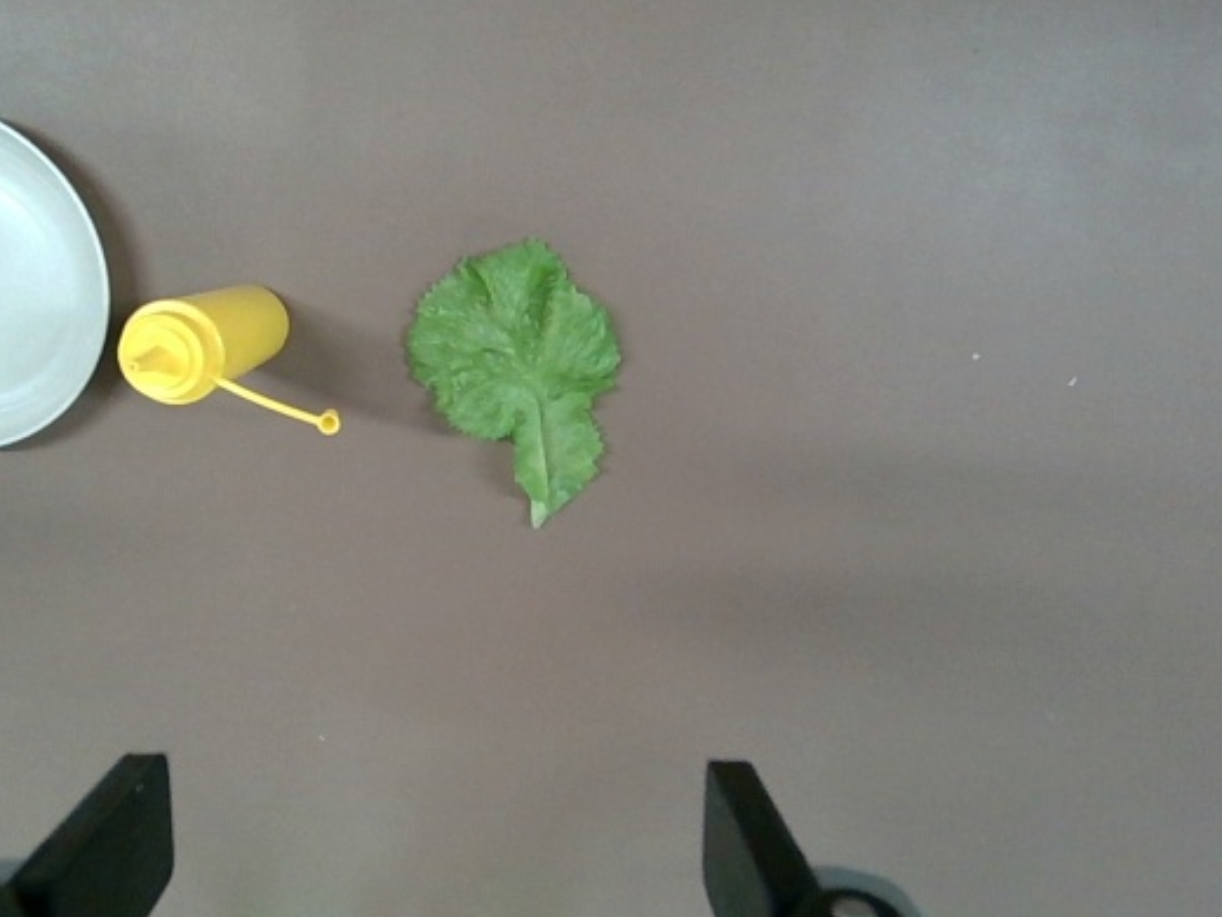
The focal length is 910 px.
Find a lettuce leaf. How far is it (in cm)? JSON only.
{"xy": [518, 360], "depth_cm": 53.2}
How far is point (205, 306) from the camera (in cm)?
42.3
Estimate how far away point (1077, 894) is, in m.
0.65
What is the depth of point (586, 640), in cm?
59.6
